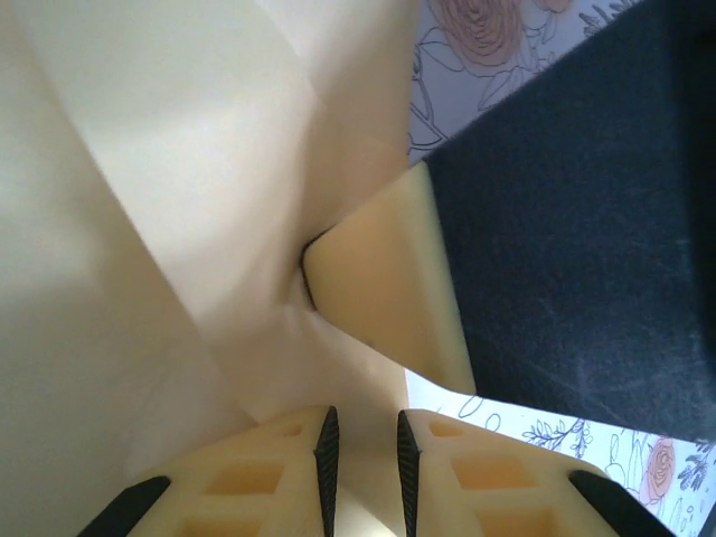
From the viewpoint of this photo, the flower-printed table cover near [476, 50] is 12 centimeters away.
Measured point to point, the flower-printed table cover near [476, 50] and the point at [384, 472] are 12 centimeters apart.
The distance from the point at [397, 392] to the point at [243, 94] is 8 centimeters.
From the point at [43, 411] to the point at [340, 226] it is 6 centimeters.
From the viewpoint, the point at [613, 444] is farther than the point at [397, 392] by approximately 6 centimeters.
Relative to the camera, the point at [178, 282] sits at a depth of 8 centimeters.
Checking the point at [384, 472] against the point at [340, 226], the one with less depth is the point at [340, 226].
